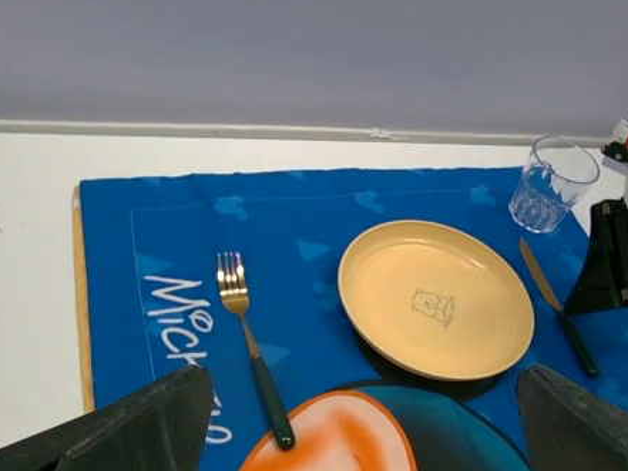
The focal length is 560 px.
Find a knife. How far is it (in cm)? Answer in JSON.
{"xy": [583, 352], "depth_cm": 56.8}
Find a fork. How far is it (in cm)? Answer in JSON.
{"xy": [231, 273], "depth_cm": 51.3}
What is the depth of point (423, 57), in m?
0.68
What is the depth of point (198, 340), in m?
0.47
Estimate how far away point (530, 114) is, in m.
0.81
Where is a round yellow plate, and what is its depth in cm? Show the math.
Location: (440, 305)
Opposite edges: (344, 255), (527, 346)
Span in the image = sqrt((527 - 344)^2 + (346 - 255)^2) = 204 px
Real span: about 19.8 cm
Distance from the camera = focal length * real span / span in the image = 560 * 19.8 / 204 = 54.4 cm
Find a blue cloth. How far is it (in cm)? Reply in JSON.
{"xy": [155, 231], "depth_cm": 52.6}
